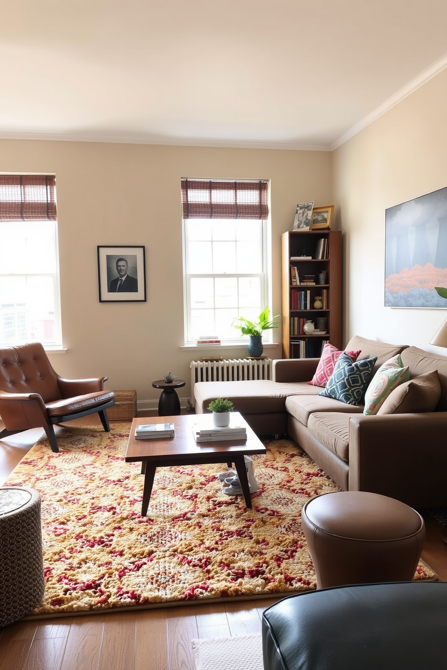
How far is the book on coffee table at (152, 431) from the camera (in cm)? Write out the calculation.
Edges: (134, 433), (174, 430)
Actual size ~ 24.9 cm
Size in the image = sqrt((174 - 134)**2 + (433 - 430)**2) = 40 px
Focal length ~ 460 px
Distance from the camera = focal length * actual size / size in the image = 460 * 24.9 / 40 = 286.4 cm
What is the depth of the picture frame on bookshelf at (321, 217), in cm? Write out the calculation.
Edges: (321, 206), (321, 229)
Actual size ~ 25.3 cm
Size in the image = 229 - 206 = 23 px
Distance from the camera = focal length * actual size / size in the image = 460 * 25.3 / 23 = 506.0 cm
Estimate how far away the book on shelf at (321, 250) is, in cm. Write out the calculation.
Edges: (321, 238), (321, 259)
Actual size ~ 23.8 cm
Size in the image = 259 - 238 = 21 px
Distance from the camera = focal length * actual size / size in the image = 460 * 23.8 / 21 = 521.3 cm
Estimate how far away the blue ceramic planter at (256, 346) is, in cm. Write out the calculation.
Edges: (255, 335), (255, 358)
Actual size ~ 25.7 cm
Size in the image = 358 - 335 = 23 px
Distance from the camera = focal length * actual size / size in the image = 460 * 25.7 / 23 = 514.0 cm
